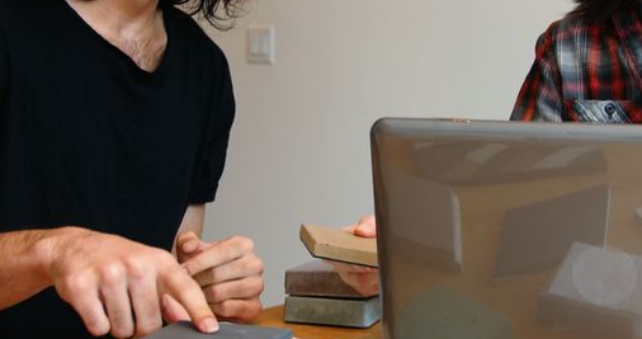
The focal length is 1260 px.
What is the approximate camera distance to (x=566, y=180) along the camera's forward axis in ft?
3.22

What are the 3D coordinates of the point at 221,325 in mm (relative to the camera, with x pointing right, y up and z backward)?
(-87, -137, -1123)

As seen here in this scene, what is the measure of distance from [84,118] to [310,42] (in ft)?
6.60

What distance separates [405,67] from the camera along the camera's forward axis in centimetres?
351

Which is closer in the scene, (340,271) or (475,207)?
(475,207)

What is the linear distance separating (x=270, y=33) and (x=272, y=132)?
301 millimetres

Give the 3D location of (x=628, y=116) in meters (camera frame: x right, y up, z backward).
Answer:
(0.41, 0.07, -1.67)

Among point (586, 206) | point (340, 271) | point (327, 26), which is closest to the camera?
point (586, 206)

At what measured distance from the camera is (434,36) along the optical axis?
3.43 m

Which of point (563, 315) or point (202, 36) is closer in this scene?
point (563, 315)

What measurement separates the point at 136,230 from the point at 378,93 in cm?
180

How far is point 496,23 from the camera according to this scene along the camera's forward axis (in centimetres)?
329

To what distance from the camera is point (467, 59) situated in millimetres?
3354

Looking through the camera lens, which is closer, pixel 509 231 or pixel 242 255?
pixel 509 231

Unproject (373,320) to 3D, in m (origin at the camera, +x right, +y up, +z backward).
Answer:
(0.06, -0.18, -1.48)

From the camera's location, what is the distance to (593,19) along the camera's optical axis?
172 centimetres

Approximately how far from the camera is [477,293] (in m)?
1.05

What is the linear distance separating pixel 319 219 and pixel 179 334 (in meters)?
2.71

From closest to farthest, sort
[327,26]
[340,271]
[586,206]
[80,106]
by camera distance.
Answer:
[586,206] → [340,271] → [80,106] → [327,26]

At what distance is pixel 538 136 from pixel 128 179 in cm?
98

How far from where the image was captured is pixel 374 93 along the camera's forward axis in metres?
3.59

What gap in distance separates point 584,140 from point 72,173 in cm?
98

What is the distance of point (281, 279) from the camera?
12.6ft
